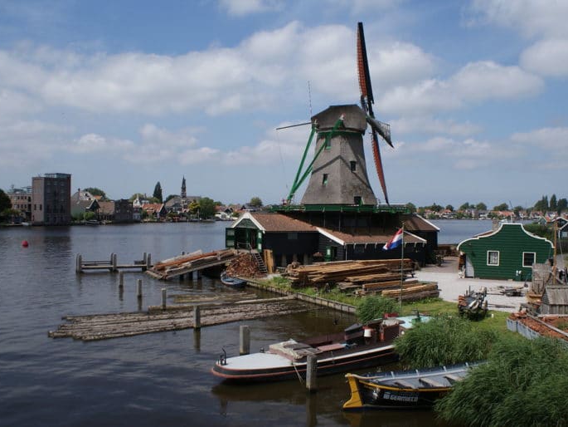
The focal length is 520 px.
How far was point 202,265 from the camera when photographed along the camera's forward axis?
45.2m

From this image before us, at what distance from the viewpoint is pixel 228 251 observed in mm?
47249

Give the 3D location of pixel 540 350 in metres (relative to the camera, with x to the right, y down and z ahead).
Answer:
(7.75, 4.15, 15.50)

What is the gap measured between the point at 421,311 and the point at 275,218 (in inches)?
787

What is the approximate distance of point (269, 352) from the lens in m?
20.2

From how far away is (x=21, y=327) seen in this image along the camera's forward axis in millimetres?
27473

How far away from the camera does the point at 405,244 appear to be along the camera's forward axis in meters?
44.1

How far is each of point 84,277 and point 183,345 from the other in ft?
88.4

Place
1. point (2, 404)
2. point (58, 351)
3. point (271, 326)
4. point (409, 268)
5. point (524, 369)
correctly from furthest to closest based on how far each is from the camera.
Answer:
point (409, 268) > point (271, 326) > point (58, 351) > point (2, 404) > point (524, 369)

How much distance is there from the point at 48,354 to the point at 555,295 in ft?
74.1

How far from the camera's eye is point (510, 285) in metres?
34.3

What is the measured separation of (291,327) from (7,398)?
44.2ft

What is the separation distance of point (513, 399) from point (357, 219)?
3254 cm

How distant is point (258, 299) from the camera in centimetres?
3391

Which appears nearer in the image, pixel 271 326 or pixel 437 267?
pixel 271 326

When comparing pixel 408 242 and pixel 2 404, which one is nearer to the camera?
pixel 2 404

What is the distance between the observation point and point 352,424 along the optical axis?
15.9 metres

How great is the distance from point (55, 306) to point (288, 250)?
1846 cm

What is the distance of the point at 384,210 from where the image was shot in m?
44.7

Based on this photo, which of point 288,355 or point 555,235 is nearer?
point 288,355

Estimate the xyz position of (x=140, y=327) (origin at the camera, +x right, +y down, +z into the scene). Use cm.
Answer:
(-709, 564, 2570)

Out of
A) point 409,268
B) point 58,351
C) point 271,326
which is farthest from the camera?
point 409,268

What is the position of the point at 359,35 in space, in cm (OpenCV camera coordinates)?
(719, -1693, 4910)
